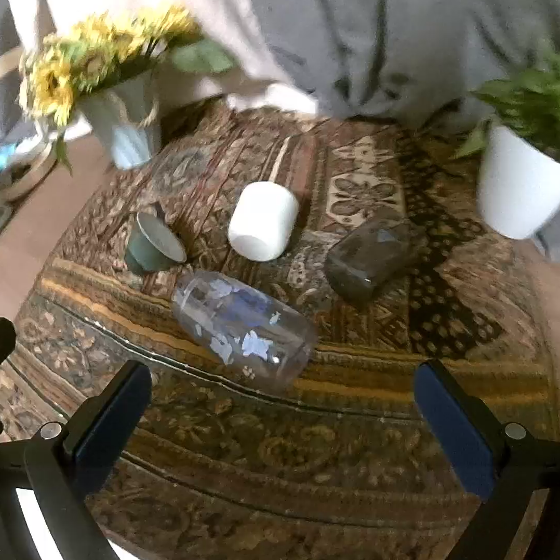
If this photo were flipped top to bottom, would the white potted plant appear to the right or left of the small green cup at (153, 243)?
right
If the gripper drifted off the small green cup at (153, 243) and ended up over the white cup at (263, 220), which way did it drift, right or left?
right
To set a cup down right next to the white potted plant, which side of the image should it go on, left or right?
right
